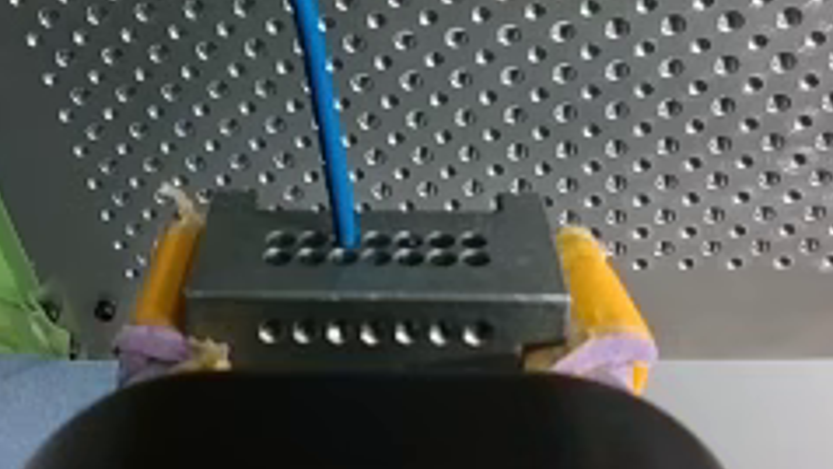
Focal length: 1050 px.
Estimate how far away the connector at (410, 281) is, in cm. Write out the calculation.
Real size ≈ 4.1 cm
Edges: (187, 281), (565, 281)
Size in the image = 565 − 187 = 378 px
Distance from the camera = focal length × real size ÷ size in the image = 1050 × 4.1 ÷ 378 = 11.4 cm
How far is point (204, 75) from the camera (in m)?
0.429
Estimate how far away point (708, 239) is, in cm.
46.0
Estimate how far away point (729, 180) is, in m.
0.437
